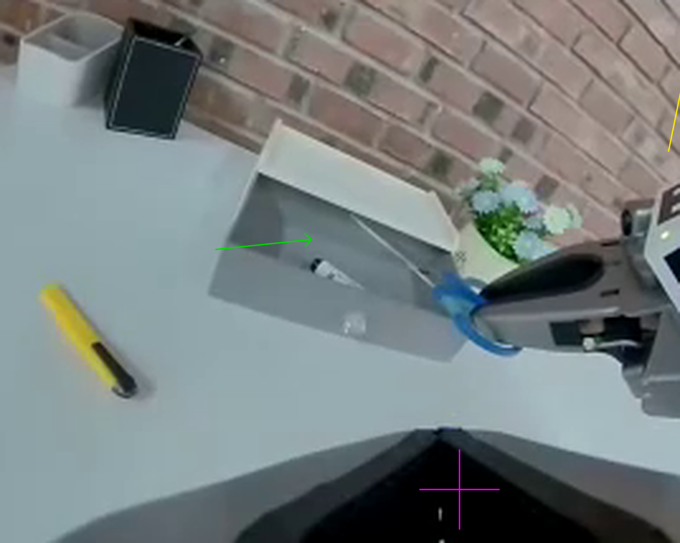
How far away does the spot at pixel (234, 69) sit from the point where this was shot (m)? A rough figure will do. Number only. 0.51
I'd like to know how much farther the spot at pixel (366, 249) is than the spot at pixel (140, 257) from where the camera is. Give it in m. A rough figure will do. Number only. 0.14
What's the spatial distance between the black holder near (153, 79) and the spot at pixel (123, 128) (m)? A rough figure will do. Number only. 0.07
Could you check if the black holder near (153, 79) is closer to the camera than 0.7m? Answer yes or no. yes
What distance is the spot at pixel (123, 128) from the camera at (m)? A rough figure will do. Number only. 0.43
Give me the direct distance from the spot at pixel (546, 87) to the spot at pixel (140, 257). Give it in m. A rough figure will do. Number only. 0.58
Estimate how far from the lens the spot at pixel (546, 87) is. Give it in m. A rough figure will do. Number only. 0.50
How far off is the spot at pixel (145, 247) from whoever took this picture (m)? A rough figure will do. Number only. 0.32
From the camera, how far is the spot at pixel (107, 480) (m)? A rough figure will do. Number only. 0.18
